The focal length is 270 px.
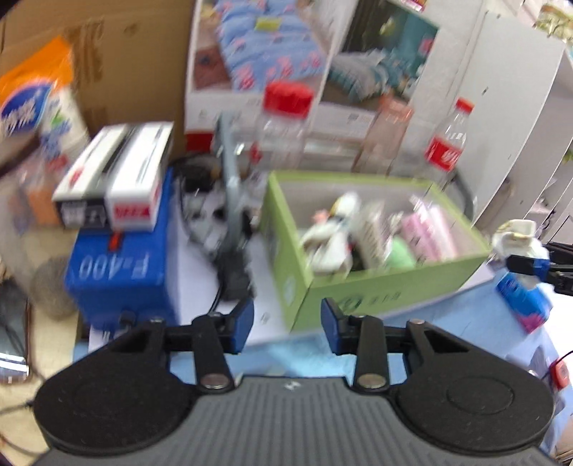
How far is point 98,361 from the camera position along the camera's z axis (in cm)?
5.5

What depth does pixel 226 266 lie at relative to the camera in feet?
0.880

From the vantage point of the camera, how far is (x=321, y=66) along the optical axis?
340 millimetres

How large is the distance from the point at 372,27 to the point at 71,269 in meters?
0.491

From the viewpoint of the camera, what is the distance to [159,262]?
194 mm

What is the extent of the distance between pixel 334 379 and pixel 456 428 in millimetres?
33

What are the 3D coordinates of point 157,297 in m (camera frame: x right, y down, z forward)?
(-0.113, 0.048, 0.194)

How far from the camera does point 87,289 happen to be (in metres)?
0.162

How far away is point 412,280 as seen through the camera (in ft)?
0.848

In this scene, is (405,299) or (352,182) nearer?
(405,299)

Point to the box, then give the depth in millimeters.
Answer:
[375, 286], 239 millimeters

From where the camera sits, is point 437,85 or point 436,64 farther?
point 437,85

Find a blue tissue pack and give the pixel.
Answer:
(522,297)

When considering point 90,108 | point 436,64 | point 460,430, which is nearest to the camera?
point 460,430

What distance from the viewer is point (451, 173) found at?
411mm

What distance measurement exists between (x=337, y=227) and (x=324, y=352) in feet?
0.440

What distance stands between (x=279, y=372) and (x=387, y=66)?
1.570ft

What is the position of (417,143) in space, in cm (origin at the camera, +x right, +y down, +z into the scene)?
(27.6, -21.6, 53.2)

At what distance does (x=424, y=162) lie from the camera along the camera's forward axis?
16.08 inches

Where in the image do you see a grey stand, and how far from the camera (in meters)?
[232,200], 0.249 meters
